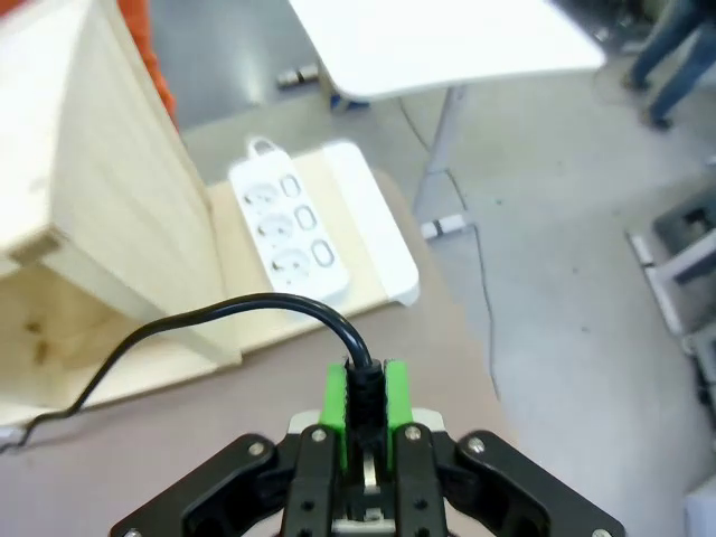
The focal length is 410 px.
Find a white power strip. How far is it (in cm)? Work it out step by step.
Pixel: (289, 232)
Endpoints: (254, 240), (314, 210)
Apparent span = sqrt((314 - 254)**2 + (240 - 210)**2) = 67 px
Real span ~ 6.6 cm
Distance from the camera = focal length * real span / apparent span = 410 * 6.6 / 67 = 40.4 cm
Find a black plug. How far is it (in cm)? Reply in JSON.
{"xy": [360, 394], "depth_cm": 13.6}
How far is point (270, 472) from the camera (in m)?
0.10
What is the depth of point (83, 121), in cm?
14.5
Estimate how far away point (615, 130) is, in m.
1.80
